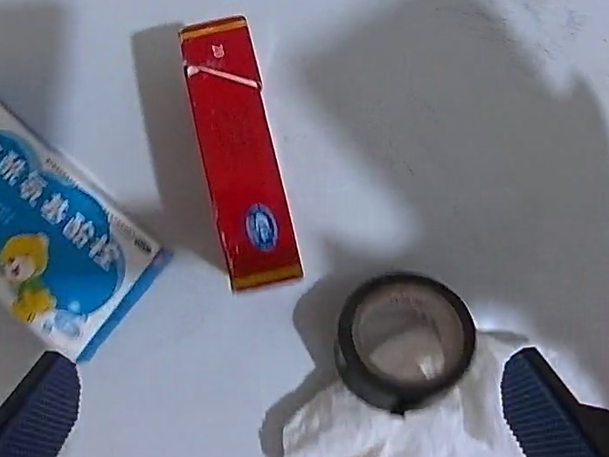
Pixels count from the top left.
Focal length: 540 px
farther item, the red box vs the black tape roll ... black tape roll
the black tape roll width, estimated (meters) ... 0.057
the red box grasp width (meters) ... 0.023
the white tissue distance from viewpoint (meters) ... 0.212
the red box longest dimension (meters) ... 0.086
